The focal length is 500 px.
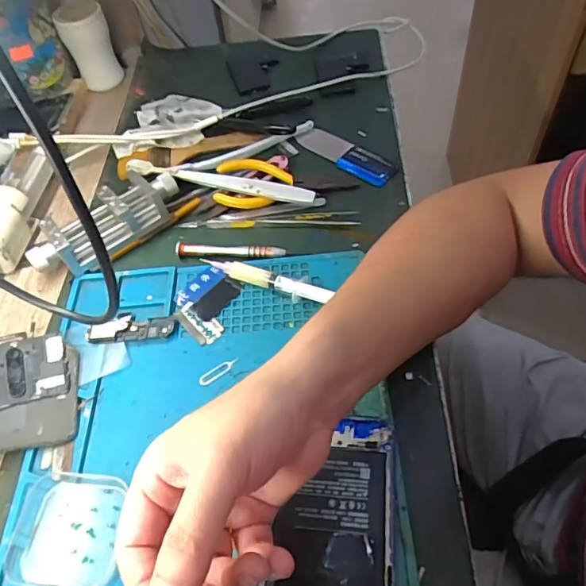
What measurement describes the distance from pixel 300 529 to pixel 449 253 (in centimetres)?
19.3

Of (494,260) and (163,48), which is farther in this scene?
(163,48)

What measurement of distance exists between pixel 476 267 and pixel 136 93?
1.487 feet

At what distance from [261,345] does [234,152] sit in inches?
8.50

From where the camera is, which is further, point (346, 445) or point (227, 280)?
point (227, 280)

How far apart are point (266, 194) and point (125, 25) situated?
0.346 m

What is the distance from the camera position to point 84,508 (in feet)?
1.022

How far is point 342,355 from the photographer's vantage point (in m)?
0.264

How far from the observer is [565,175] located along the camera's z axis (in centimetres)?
33.2

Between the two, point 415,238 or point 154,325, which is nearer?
point 415,238

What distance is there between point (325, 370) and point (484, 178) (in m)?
0.211

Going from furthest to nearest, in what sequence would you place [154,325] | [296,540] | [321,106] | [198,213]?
[321,106] → [198,213] → [154,325] → [296,540]

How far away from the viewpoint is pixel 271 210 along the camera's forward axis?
447mm

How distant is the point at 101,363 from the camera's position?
1.218 feet

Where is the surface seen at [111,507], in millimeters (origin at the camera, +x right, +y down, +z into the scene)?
(-114, 135, 313)

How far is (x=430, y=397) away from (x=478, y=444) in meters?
0.288

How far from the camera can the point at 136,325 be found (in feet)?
1.262

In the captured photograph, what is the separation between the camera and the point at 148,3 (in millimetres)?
560

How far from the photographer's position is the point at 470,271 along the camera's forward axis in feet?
1.084

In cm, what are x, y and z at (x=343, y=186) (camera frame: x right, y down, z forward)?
(4.6, -9.7, 45.1)

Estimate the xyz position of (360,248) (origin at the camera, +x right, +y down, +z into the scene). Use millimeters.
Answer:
(56, -37, 412)

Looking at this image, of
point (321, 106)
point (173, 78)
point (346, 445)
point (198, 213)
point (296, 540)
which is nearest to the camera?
point (296, 540)

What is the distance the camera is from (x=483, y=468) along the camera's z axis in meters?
0.565
